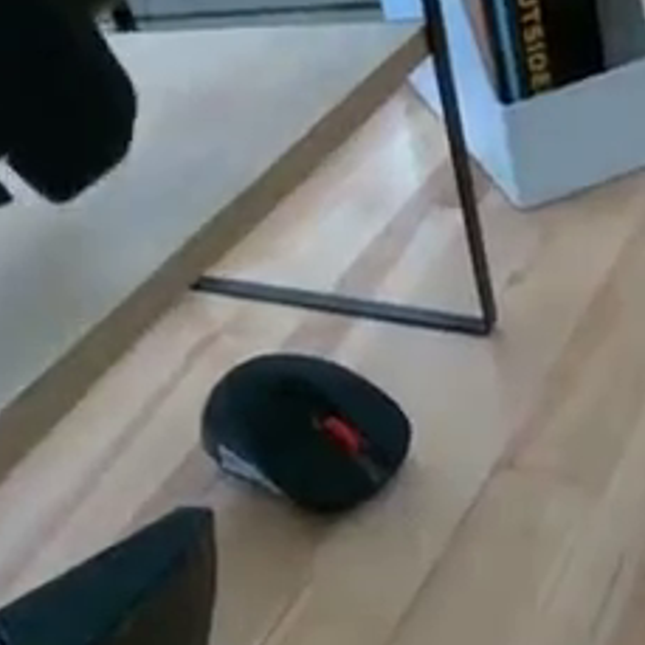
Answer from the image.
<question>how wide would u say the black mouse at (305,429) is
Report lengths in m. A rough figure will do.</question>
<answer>0.06 m wide.</answer>
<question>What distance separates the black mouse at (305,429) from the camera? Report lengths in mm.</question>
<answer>It's roughly 371 mm from the lens.</answer>
